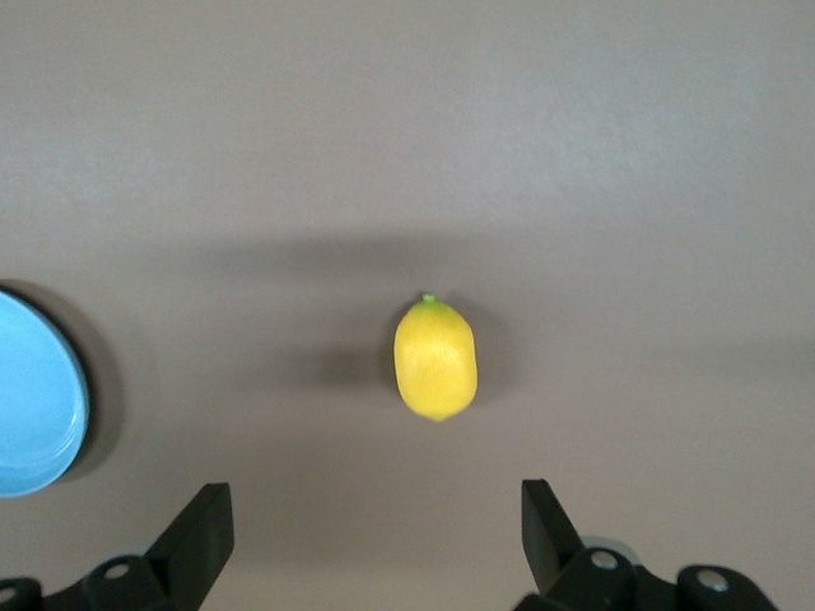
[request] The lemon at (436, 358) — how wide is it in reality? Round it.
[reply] 2 inches wide.
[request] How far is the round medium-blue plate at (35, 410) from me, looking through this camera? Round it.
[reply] 17 inches.
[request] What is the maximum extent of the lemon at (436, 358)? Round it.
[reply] It measures roughly 4 inches.
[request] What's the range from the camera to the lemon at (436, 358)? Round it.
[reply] 13 inches, roughly.
